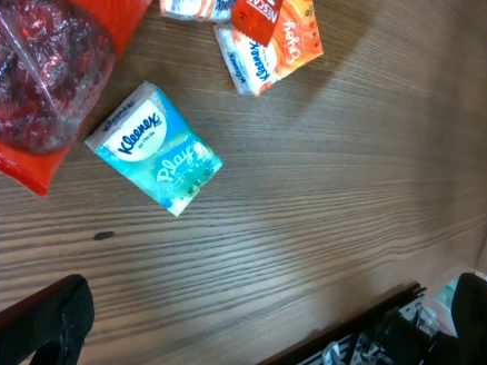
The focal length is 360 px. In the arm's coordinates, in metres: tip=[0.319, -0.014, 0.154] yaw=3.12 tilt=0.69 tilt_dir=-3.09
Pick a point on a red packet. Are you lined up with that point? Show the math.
Red packet: pixel (256, 9)
Where the gripper would land if it went straight down: (105, 145)
Gap right in the picture ≈ 0.101 m
Gap up in the picture ≈ 0.069 m
Picture right, in the arm's axes = (cos(yaw), sin(yaw)) = (cos(3.12), sin(3.12)) = (-1.000, 0.022)
Picture up, in the arm's axes = (-sin(yaw), cos(yaw)) = (-0.022, -1.000)
Move = gap right × picture right + gap up × picture up = 0.101 × (-1.000, 0.022) + 0.069 × (-0.022, -1.000) = (-0.103, -0.067) m
Target = tip + move = (0.319, -0.014) + (-0.103, -0.067) = (0.216, -0.081) m
Distance to move = √((-0.103)² + (-0.067)²) = 0.123 m
Lined up (within 0.02 m)? 0.123 ≥ 0.02, so no
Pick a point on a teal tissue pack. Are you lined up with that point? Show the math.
Teal tissue pack: pixel (145, 141)
Where the gripper would land if it went straight down: (105, 145)
Gap right in the picture ≈ 0.021 m
Gap up in the picture ≈ -0.002 m
Picture right, in the arm's axes = (cos(yaw), sin(yaw)) = (cos(3.12), sin(3.12)) = (-1.000, 0.022)
Picture up, in the arm's axes = (-sin(yaw), cos(yaw)) = (-0.022, -1.000)
Move = gap right × picture right + gap up × picture up = 0.021 × (-1.000, 0.022) + (-0.002) × (-0.022, -1.000) = (-0.021, 0.002) m
Target = tip + move = (0.319, -0.014) + (-0.021, 0.002) = (0.298, -0.012) m
Distance to move = √((-0.021)² + 0.002²) = 0.021 m
Lined up (within 0.02 m)? 0.021 ≥ 0.02, so no
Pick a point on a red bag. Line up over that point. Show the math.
Red bag: pixel (26, 26)
Where the gripper would land if it went straight down: (105, 145)
Gap right in the picture ≈ -0.026 m
Gap up in the picture ≈ 0.062 m
Picture right, in the arm's axes = (cos(yaw), sin(yaw)) = (cos(3.12), sin(3.12)) = (-1.000, 0.022)
Picture up, in the arm's axes = (-sin(yaw), cos(yaw)) = (-0.022, -1.000)
Move = gap right × picture right + gap up × picture up = -0.026 × (-1.000, 0.022) + 0.062 × (-0.022, -1.000) = (0.025, -0.063) m
Target = tip + move = (0.319, -0.014) + (0.025, -0.063) = (0.344, -0.077) m
Distance to move = √(0.025² + (-0.063)²) = 0.068 m
Lined up before moving (within 0.02 m)? 0.068 ≥ 0.02, so no
